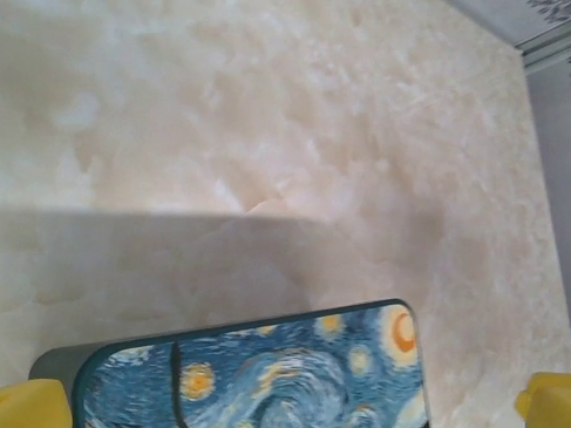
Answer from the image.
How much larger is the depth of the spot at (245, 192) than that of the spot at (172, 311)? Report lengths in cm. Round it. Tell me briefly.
Around 5cm, I think.
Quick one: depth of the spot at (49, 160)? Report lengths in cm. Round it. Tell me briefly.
22cm.
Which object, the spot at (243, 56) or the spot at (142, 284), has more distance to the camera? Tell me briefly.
The spot at (243, 56), I'd say.
